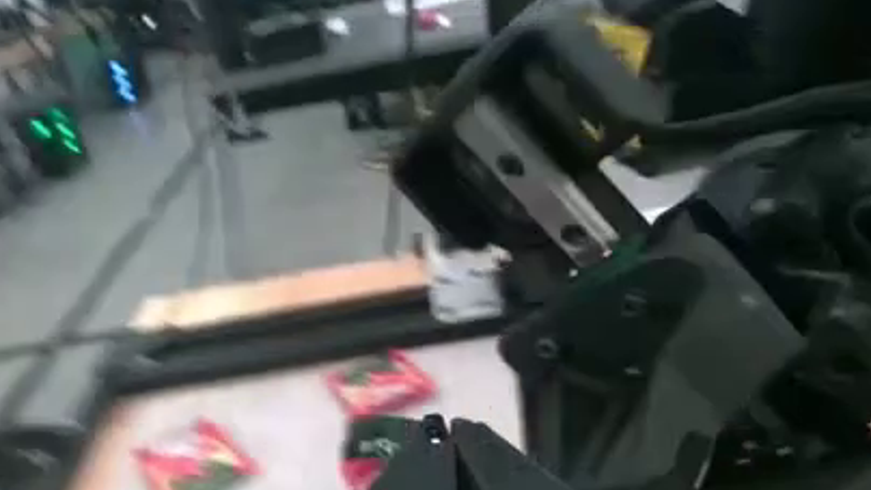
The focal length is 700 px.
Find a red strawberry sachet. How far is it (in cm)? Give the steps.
Pixel: (195, 465)
Endpoints: (148, 488), (235, 445)
Size in pixels = sqrt((235 - 148)^2 + (488 - 445)^2) = 97 px
Physical size: about 6.5 cm
Depth = focal length * physical size / size in pixels = 700 * 6.5 / 97 = 46.9 cm
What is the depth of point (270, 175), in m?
3.852
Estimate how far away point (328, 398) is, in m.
0.534
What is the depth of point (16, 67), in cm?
436.2
